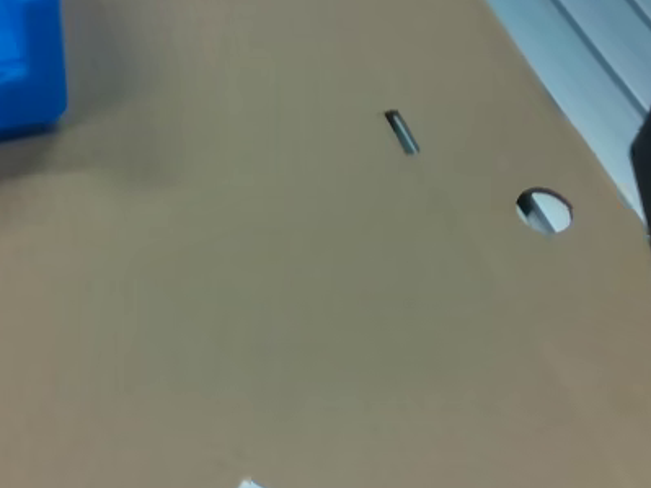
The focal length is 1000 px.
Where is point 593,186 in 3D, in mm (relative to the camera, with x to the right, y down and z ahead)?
(120, -26, 465)

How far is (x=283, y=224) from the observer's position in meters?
0.43

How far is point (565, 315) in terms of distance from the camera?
1.381ft

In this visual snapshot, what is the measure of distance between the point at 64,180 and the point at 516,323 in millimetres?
199

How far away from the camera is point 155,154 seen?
0.44 meters

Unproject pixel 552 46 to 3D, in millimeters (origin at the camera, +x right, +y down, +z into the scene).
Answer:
(113, -99, 520)

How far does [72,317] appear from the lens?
389 millimetres

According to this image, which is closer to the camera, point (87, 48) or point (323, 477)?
point (323, 477)

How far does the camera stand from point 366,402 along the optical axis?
0.38m

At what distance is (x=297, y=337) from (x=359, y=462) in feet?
0.18

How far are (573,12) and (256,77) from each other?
176mm

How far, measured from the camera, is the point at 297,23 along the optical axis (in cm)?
50.4

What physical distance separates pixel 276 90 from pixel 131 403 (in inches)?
6.92

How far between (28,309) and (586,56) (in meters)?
0.30

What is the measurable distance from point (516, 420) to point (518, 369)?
0.02m

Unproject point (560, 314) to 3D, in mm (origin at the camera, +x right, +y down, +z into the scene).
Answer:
(96, 29, 421)

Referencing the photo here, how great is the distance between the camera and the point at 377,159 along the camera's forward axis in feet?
1.50

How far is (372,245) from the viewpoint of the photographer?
429 mm

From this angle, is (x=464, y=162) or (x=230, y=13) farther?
(x=230, y=13)

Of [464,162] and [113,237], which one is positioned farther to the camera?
[464,162]

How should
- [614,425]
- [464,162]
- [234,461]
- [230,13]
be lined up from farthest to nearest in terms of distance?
[230,13]
[464,162]
[614,425]
[234,461]

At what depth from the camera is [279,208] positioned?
43.4cm

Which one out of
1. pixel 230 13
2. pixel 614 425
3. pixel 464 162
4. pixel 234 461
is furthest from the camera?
pixel 230 13
